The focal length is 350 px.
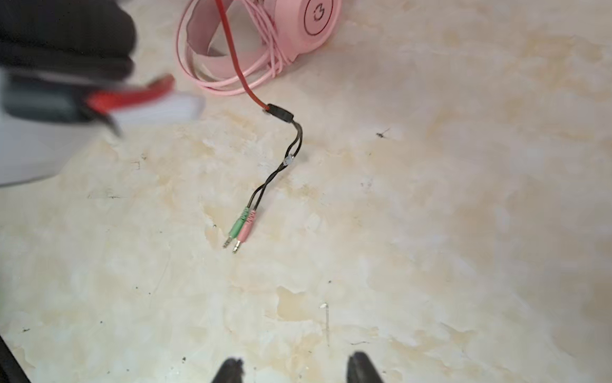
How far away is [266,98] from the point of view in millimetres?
442

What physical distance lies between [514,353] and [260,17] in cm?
39.5

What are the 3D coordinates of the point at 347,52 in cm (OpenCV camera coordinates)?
(5.1, -16.7, 44.3)

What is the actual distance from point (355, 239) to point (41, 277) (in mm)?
367

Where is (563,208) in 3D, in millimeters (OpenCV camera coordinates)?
(234, 13, 335)

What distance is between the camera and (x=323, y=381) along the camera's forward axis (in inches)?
12.67

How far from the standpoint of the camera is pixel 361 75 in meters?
0.428

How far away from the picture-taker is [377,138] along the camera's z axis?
15.53 inches

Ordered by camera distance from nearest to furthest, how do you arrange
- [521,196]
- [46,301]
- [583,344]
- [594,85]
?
1. [583,344]
2. [521,196]
3. [594,85]
4. [46,301]

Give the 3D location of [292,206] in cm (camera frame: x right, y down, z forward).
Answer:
(-1.6, 1.3, 38.5)

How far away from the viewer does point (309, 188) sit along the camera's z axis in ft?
1.274

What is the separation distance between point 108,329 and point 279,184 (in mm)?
229

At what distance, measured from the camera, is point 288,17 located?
0.383m

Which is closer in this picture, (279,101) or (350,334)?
(350,334)

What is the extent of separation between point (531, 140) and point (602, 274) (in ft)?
0.414

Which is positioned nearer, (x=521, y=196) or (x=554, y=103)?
(x=521, y=196)

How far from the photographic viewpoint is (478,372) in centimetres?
30.4

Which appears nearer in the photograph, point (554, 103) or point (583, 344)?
point (583, 344)

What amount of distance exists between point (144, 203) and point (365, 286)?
0.272 meters

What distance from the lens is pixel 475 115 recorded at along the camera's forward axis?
38.2 cm

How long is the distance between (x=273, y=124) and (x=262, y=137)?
0.021m

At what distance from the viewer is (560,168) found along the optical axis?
34.8 centimetres

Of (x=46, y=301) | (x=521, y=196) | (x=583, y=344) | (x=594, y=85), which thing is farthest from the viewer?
(x=46, y=301)
